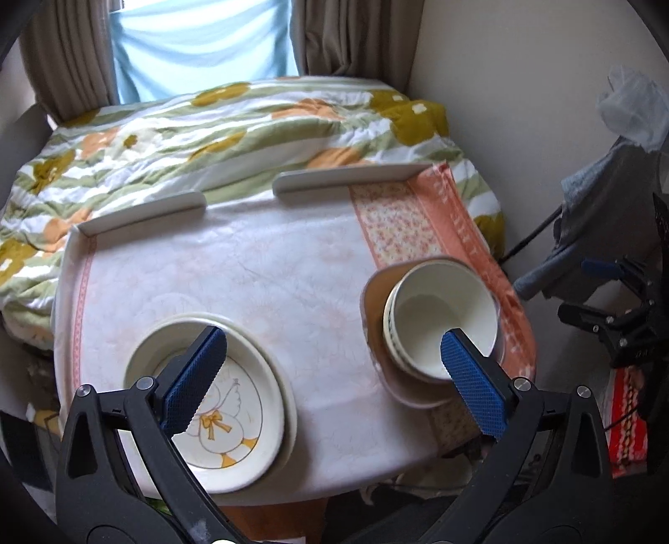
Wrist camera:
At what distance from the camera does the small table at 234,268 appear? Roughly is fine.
310 millimetres
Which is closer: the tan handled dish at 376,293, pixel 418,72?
the tan handled dish at 376,293
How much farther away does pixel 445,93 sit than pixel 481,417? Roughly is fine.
861 millimetres
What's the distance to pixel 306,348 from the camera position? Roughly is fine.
268 millimetres
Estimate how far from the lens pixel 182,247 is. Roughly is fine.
316 millimetres
